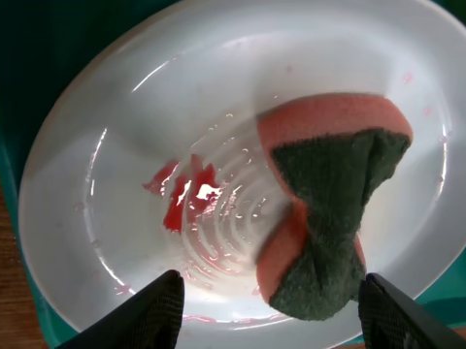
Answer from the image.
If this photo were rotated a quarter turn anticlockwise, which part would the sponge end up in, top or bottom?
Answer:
top
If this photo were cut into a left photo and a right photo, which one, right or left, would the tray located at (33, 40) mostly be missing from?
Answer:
right
